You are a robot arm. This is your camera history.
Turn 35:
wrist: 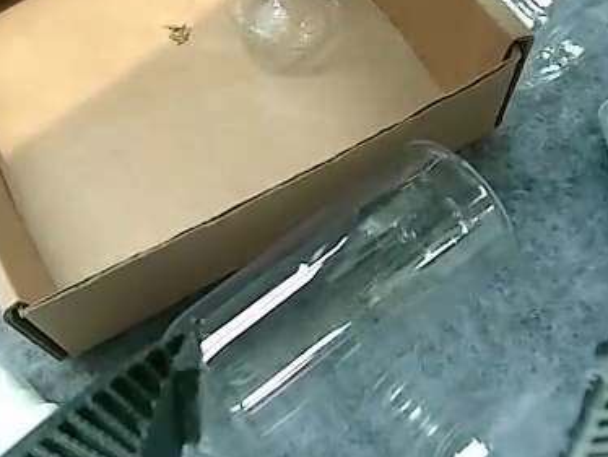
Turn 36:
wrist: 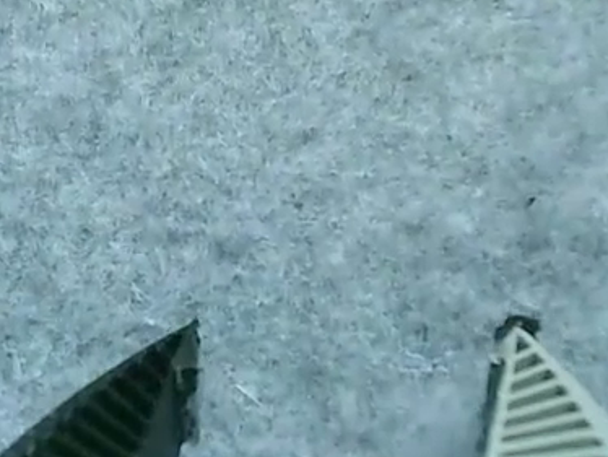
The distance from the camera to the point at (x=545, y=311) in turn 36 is fourteen centimetres.
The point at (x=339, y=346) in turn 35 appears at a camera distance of twenty-one centimetres.
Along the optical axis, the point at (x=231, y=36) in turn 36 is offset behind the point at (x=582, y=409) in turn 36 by five centimetres.
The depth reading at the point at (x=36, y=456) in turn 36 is nine centimetres.
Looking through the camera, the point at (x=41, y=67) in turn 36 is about sixteen centimetres away.
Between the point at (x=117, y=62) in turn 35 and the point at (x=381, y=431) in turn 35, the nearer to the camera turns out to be the point at (x=381, y=431) in turn 35.
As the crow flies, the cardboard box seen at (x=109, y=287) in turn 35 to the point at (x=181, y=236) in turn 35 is two centimetres.
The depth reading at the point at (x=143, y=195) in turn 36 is fifteen centimetres.
